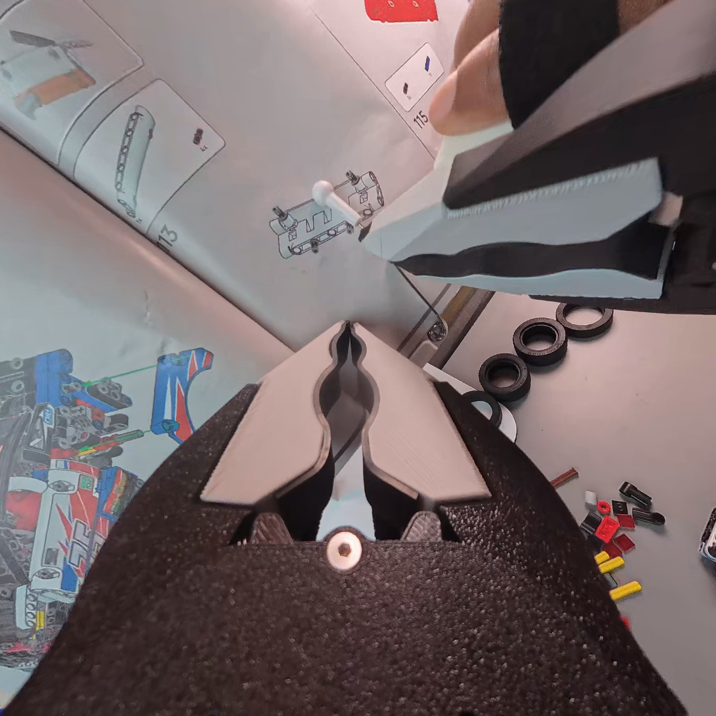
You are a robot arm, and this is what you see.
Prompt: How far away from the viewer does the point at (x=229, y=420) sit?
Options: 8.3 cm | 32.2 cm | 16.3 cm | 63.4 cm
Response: 8.3 cm

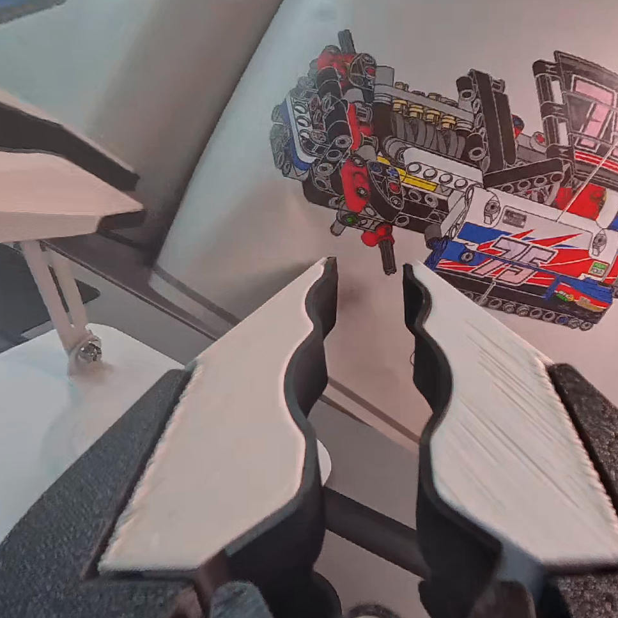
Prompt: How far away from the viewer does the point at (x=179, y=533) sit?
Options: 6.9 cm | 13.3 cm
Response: 6.9 cm

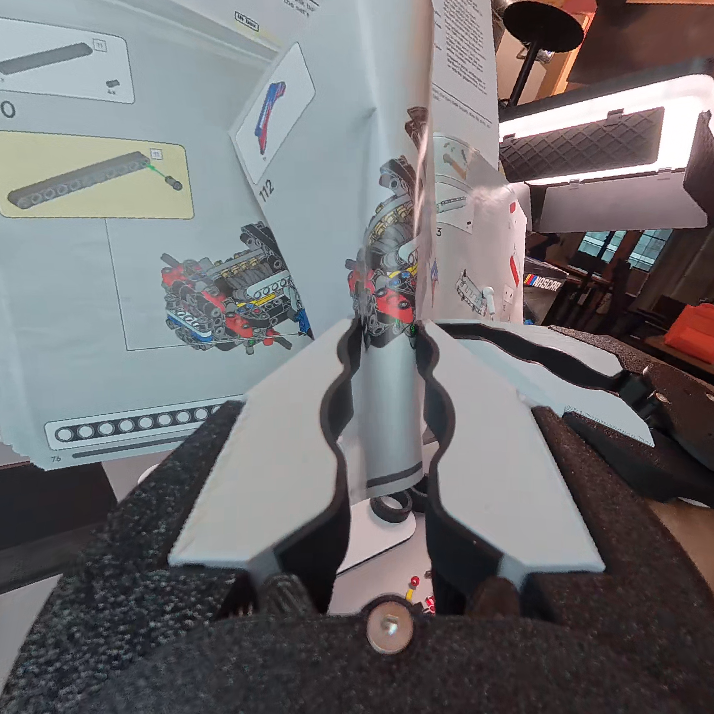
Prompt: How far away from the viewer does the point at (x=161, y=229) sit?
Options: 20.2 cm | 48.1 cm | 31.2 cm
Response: 20.2 cm

